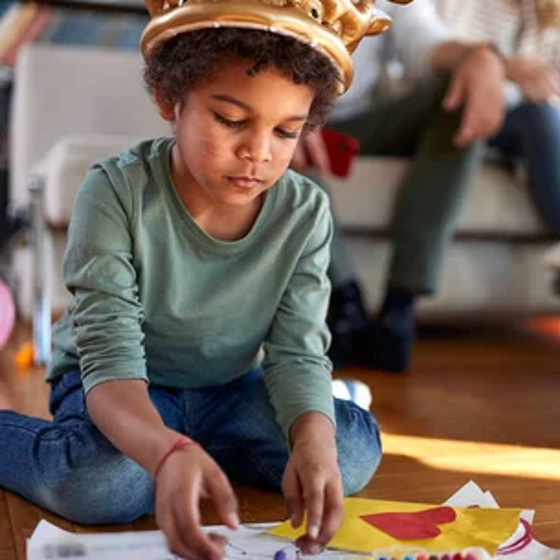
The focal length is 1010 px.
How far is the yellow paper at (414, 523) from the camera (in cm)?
88.5
